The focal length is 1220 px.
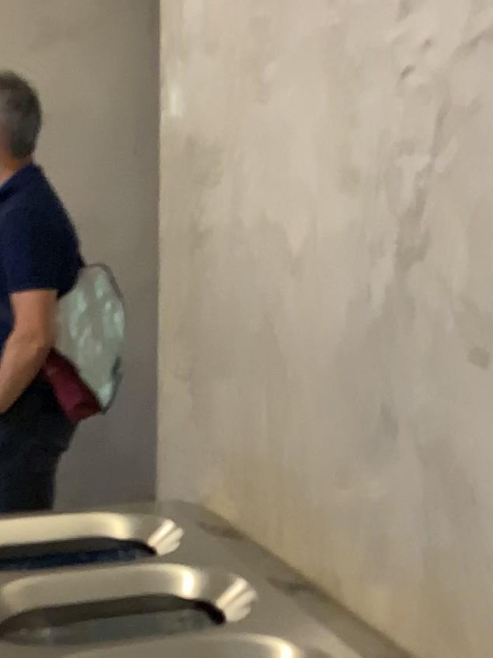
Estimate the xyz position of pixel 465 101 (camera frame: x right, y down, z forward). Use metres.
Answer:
(0.22, -0.23, 1.28)

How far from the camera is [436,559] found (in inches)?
53.9

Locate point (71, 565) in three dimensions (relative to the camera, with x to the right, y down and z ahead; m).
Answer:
(-0.26, 0.35, 1.77)

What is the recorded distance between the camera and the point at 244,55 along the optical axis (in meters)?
1.81

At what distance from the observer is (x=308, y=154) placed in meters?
1.62

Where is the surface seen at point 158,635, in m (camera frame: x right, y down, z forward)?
(-0.11, 0.38, 1.50)

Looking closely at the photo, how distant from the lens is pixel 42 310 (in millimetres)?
2923

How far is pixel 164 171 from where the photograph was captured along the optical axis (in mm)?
2110

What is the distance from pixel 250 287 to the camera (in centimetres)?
182

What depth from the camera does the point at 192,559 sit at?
1.83 meters

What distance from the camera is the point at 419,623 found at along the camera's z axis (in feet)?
4.62

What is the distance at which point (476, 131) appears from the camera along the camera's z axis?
1.26 metres
